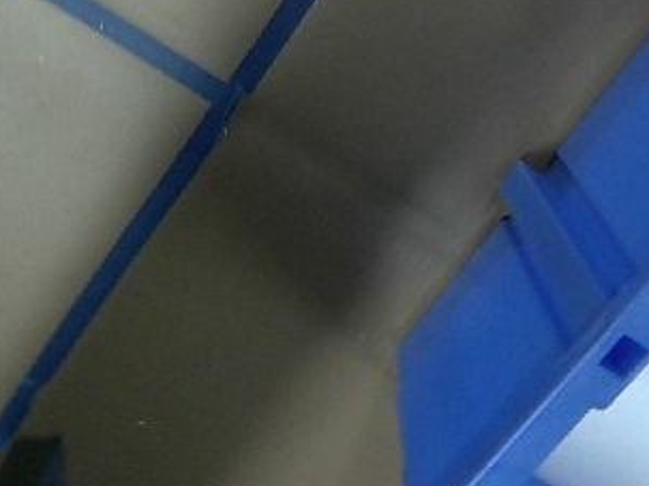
(1) What's the depth to the surface at (193, 88) (inches)? No need to be exact.
Solution: 15 in
(2) Depth order question: does the surface at (536, 345) come after the surface at (112, 144) going away from the camera? Return a boolean.
Solution: false
(3) depth of the surface at (63, 202)
Give it in inches. No need to be exact.
Solution: 15 in
(4) How much distance separates the camera from the surface at (341, 5) (inches)? No need to be exact.
Solution: 14 in
(5) Camera distance of the surface at (504, 37) (inches)? No need to be exact.
Solution: 14 in
(6) How far would I have to move to get from the surface at (341, 5) to the surface at (112, 144) in a straight line (inches)? No need to be exact.
Solution: 4 in
(7) Give me the depth of the surface at (24, 260). Give it in inches. No need to be exact.
Solution: 16 in
(8) Q: distance between the surface at (536, 345) and the surface at (504, 37) (inches)? No need to be exact.
Solution: 5 in
